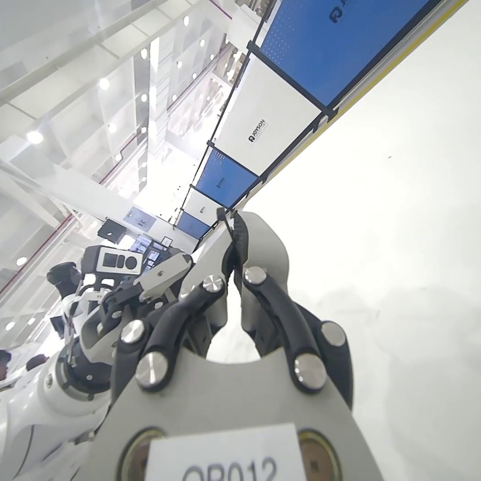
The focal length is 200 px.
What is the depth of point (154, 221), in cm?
413.4
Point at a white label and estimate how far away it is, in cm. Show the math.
Pixel: (266, 453)
Edge pixels: (149, 452), (300, 452)
Apparent size = 300 - 149 = 151 px
Physical size ~ 3.3 cm
Distance from the camera = focal length * physical size / apparent size = 200 * 3.3 / 151 = 4.4 cm
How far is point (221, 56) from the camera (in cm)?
514.3
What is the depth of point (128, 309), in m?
0.191
